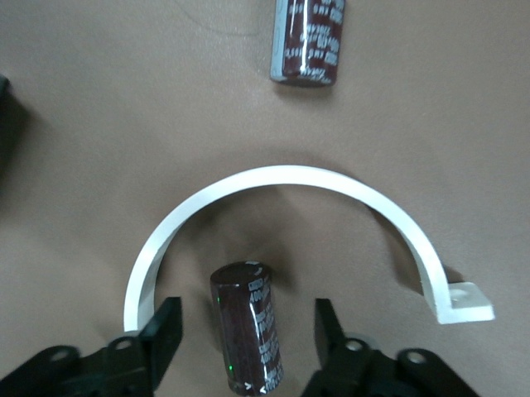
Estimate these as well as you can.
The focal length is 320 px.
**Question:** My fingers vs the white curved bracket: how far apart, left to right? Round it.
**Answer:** right by 0.10 m

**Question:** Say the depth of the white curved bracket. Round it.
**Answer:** roughly 0.16 m

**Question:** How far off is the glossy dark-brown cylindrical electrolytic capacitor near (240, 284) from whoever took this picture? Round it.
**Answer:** roughly 0.15 m

